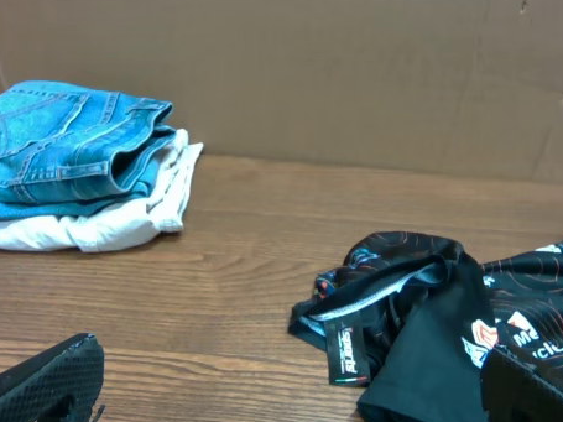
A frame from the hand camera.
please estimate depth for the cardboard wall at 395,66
54.1 cm
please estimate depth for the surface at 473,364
27.6 cm
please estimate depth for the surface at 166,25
53.9 cm
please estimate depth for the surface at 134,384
27.3 cm
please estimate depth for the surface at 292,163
61.3 cm
